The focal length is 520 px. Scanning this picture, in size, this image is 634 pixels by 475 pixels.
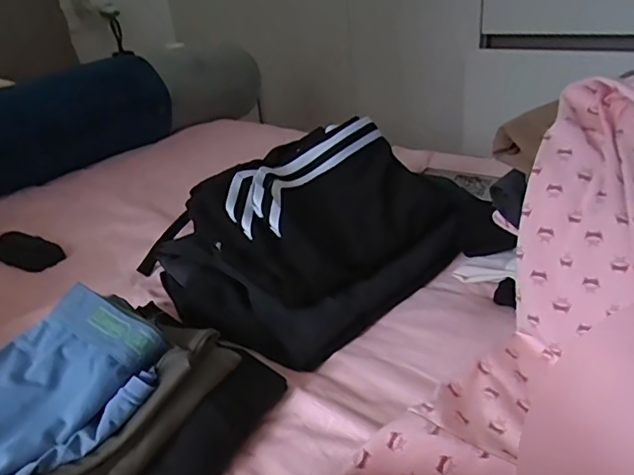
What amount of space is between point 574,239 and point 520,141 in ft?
0.328

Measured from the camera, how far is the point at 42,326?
0.416 m

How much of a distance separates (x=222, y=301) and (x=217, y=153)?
0.576m

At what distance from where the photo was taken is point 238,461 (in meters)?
0.384

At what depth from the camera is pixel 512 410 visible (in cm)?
38.7

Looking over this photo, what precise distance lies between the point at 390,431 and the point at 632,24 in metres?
1.292

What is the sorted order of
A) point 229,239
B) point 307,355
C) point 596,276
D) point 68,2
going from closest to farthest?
point 596,276
point 307,355
point 229,239
point 68,2

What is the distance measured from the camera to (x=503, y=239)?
571mm

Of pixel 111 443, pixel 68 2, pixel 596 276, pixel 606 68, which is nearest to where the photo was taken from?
pixel 111 443

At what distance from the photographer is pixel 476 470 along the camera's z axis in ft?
1.120

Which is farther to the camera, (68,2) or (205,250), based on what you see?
(68,2)

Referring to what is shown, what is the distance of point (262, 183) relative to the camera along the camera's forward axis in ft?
1.810

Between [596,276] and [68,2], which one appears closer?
[596,276]

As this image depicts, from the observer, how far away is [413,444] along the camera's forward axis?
356 mm

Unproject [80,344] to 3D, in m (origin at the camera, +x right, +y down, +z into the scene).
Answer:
(-0.180, 0.081, 0.400)

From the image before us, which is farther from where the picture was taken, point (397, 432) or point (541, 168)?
point (541, 168)

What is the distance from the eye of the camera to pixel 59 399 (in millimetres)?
370

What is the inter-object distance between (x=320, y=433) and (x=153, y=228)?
1.468 feet

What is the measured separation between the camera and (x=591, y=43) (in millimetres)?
1331

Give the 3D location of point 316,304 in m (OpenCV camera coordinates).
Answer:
(0.000, 0.061, 0.475)

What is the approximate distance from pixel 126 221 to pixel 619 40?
1254 mm

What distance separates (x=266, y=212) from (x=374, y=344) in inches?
6.47

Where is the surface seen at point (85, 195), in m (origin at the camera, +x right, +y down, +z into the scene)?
(-0.385, -0.071, 0.877)
